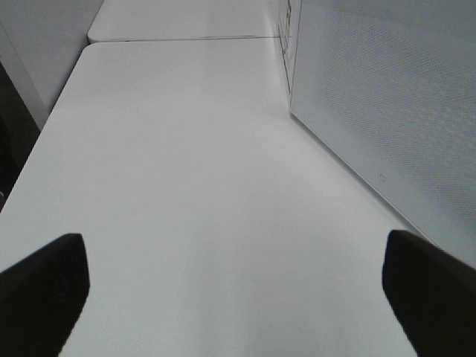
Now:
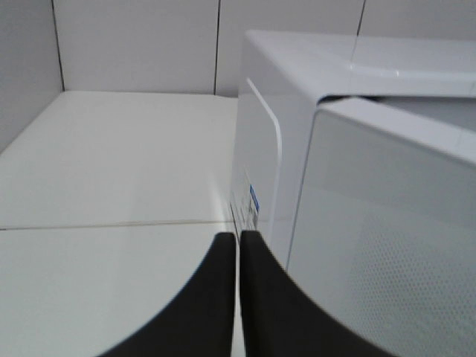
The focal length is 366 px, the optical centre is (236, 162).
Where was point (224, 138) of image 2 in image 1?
out of view
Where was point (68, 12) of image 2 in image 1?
out of view
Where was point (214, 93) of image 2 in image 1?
out of view
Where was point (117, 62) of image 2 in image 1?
out of view
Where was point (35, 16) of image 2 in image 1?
out of view
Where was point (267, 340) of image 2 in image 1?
on the gripper
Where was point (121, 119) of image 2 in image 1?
out of view
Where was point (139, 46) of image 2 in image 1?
out of view
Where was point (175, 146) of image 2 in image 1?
out of view
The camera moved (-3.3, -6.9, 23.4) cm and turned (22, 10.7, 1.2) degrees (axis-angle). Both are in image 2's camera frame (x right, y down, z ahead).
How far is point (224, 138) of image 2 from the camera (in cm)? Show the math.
In image 1: out of view, so can't triangulate
Depth ≈ 67.8 cm
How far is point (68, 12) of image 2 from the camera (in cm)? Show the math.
In image 1: out of view, so can't triangulate
Depth ≈ 74.6 cm
